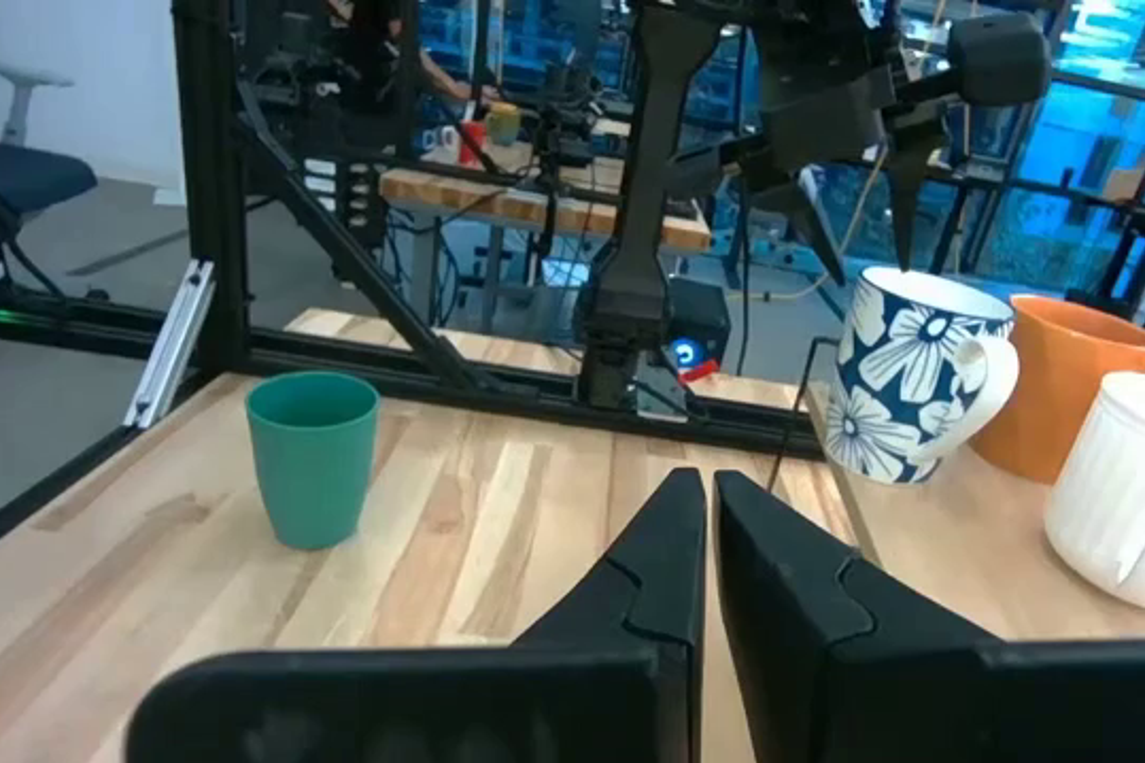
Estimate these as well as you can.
Prompt: If a tracker's offset is estimated x minus true x (rightward positive), and it put the estimate on the orange mug at (1078, 343) when the truth was the dark green cup, is the offset negative or positive?
(A) positive
(B) negative
Response: (A) positive

Prompt: If the dark green cup tows the blue mug at (927, 364) behind it, which way is the pair heading in the image, left or right?
(A) left
(B) right
Response: (A) left

Prompt: Would a gripper entering from the left border of the photo reach the orange mug at (1078, 343) sooner than one entering from the right border?
(A) yes
(B) no
Response: (B) no

Prompt: If you kept only the pixel columns with index below width / 2, would the blue mug at (927, 364) still be visible?
(A) yes
(B) no
Response: (B) no

